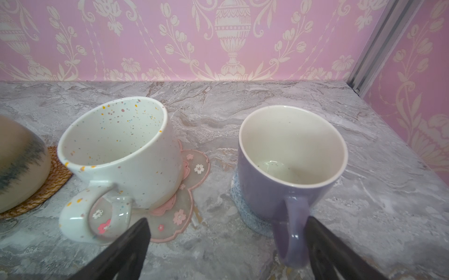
| remaining end effector advance to the speckled white cup | 4.1 inches. |
| tool tip to the rattan coaster @ <59, 174> | 10.4 inches. |
| jaw tip to the pink-flower coaster @ <169, 219> distance | 4.4 inches. |
| the speckled white cup horizontal offset from tool tip | 5.2 inches to the left. |
